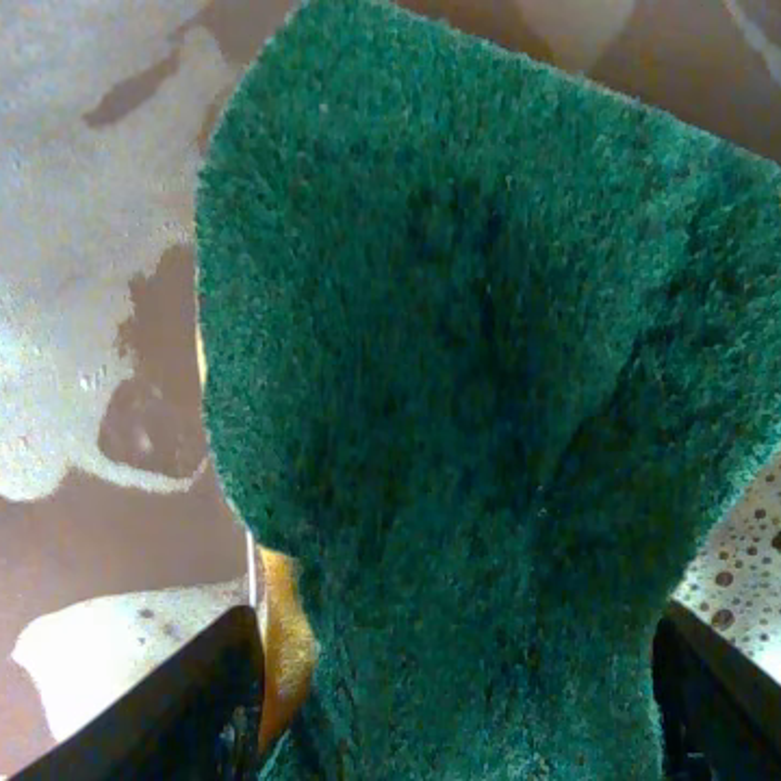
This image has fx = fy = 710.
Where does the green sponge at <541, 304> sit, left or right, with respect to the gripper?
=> right
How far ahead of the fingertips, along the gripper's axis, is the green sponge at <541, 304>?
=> 2.3 cm or so.
